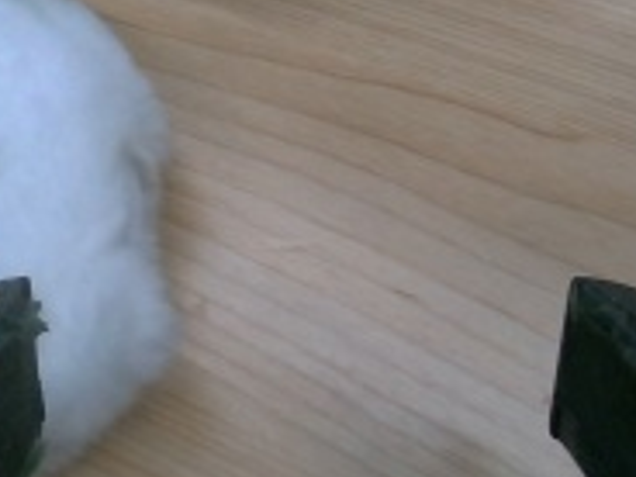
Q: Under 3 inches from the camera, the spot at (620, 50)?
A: no
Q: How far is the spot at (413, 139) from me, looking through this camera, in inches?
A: approx. 6.6 inches
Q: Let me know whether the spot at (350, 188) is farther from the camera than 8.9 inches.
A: no
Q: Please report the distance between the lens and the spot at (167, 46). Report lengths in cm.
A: approx. 18.1 centimetres
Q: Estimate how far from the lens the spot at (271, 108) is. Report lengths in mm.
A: approx. 172 millimetres
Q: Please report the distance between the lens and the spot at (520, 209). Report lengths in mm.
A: approx. 159 millimetres
